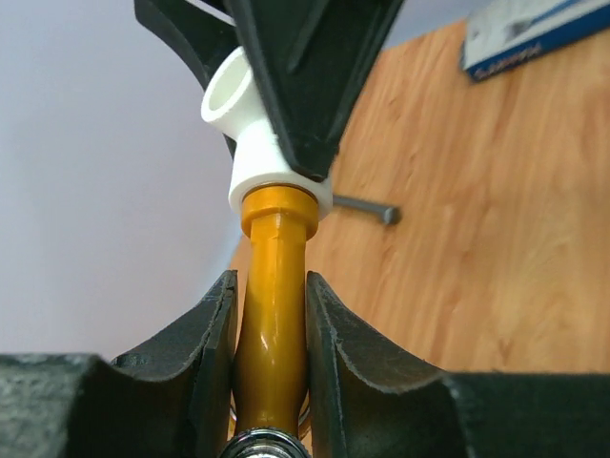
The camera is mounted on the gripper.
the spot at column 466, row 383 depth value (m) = 0.039
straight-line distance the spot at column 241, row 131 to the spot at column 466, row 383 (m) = 0.137
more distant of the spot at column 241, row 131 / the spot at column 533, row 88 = spot at column 533, row 88
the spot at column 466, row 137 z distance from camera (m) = 0.542
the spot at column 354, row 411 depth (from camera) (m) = 0.067
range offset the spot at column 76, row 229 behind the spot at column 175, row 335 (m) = 0.529
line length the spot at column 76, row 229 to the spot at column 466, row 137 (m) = 0.578
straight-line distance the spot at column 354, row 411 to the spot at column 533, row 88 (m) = 0.554
